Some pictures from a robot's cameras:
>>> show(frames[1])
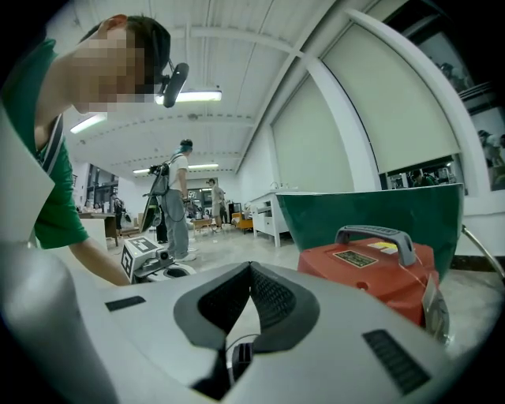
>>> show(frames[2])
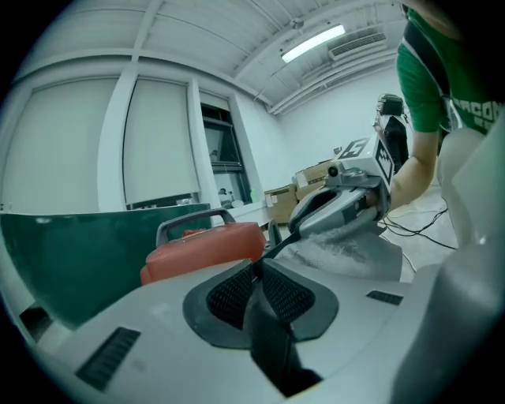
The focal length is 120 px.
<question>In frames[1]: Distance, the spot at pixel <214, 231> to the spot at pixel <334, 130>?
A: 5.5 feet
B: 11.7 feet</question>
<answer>B</answer>
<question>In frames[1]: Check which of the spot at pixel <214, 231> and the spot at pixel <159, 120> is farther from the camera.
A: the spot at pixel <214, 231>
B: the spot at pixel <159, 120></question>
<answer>A</answer>
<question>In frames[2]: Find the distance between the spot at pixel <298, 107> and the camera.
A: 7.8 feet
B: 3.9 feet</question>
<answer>A</answer>
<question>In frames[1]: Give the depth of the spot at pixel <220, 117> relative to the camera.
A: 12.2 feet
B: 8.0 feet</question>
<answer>B</answer>
